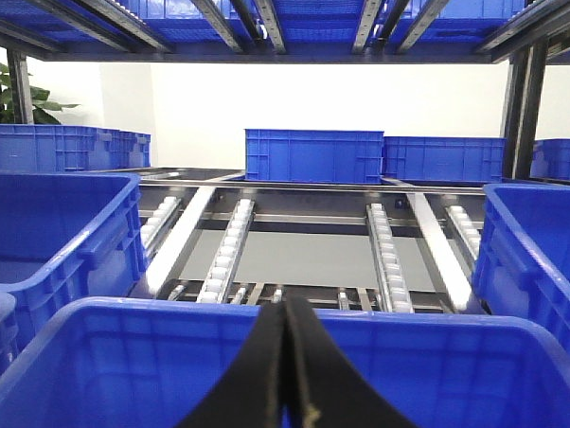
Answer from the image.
please estimate depth for the spot at pixel (264,166)

about 58.0 in

please estimate depth for the spot at pixel (138,233)

about 29.0 in

please estimate depth for the spot at pixel (140,58)

about 79.7 in

please estimate depth for the spot at pixel (373,237)

about 37.4 in

please estimate depth for the spot at pixel (74,181)

about 29.2 in

please estimate depth for the spot at pixel (357,219)

about 43.5 in

Tell me if the spot at pixel (454,28) is nearer to the camera than 40 in. (yes/no)

no

Kindly provide the distance between the spot at pixel (140,58) and the spot at pixel (138,233).

about 60.0 in

